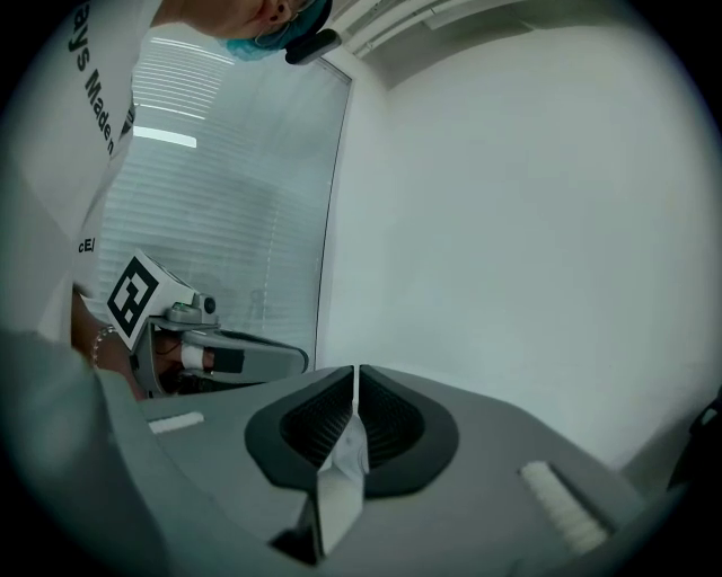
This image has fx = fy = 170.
<question>Check if the point at column 279, row 334 is closer to camera than the point at column 323, row 268. Yes or no?</question>
<answer>Yes</answer>
<question>How far from the camera would you say the point at column 319, row 351 is? Answer in m.</question>
<answer>0.538 m</answer>
<question>What's the range from the camera to the point at column 226, row 286? Answer in m.</question>
<answer>0.360 m</answer>
<question>Q: distance between the point at column 305, row 136 and the point at column 319, row 351? Answer in m.</question>
<answer>0.763 m</answer>
<question>is the point at column 305, row 136 closer than 0.2 m to the camera
Yes or no?</question>
<answer>No</answer>
<question>From this vantage point, how far off is the point at column 307, row 225? Answer in m.</question>
<answer>0.515 m</answer>
<question>Checking: how far is the point at column 323, row 268 from the point at column 226, row 286? Answer in m.</question>
<answer>0.291 m</answer>
<question>Let me know the depth of the point at column 310, row 149. Answer in m.</question>
<answer>0.505 m</answer>
